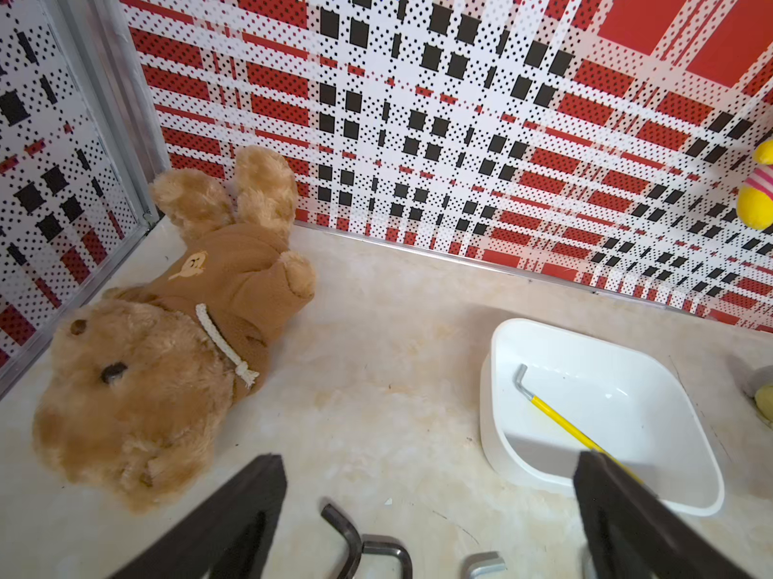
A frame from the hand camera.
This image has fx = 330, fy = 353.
Determine the axial distance between the fingertips and the brown teddy bear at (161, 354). Reply in plain English. Answer: Counting only the direction the gripper points, the brown teddy bear is ahead of the jaw tips by 0.12 m.
Am I to the right of the brown teddy bear, meaning I should slide left? Yes or no? Answer: yes
